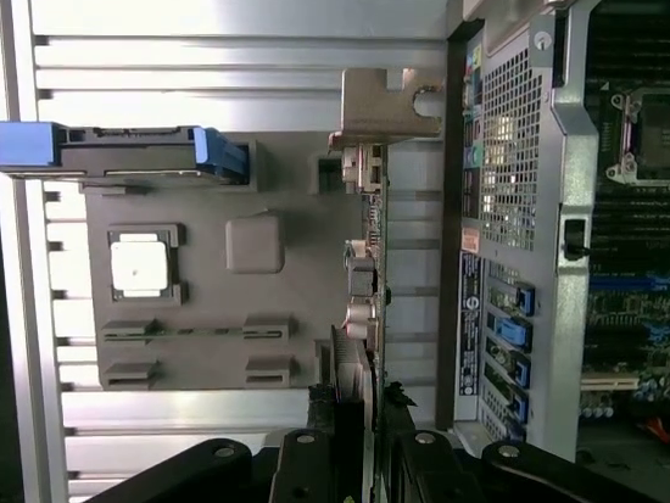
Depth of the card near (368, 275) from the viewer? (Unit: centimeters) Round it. Around 14 cm.
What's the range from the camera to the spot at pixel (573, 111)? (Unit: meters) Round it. Around 0.23 m.
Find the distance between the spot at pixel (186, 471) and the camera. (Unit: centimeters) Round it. Around 9 cm.
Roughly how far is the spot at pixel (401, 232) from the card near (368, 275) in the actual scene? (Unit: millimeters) Around 259 mm.
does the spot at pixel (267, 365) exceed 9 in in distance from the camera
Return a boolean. True
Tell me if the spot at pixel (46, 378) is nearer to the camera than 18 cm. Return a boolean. False
